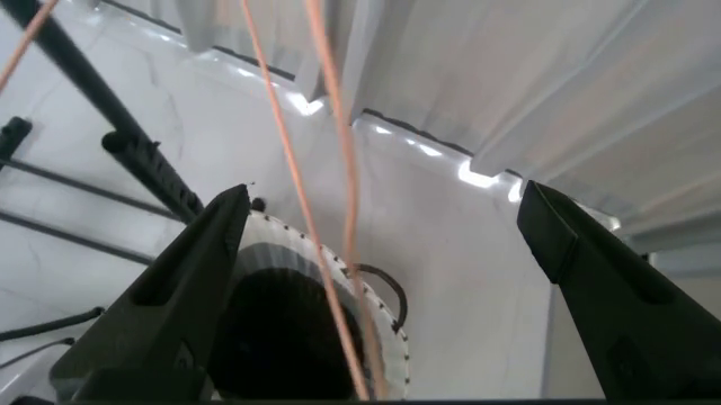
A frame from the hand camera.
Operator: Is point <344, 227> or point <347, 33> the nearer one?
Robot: point <347, 33>
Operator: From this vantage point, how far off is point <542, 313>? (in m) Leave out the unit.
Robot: 1.19
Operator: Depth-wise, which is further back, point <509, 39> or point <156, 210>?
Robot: point <156, 210>
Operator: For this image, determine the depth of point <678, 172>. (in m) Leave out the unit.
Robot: 1.03
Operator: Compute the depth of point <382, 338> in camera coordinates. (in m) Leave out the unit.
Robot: 0.74
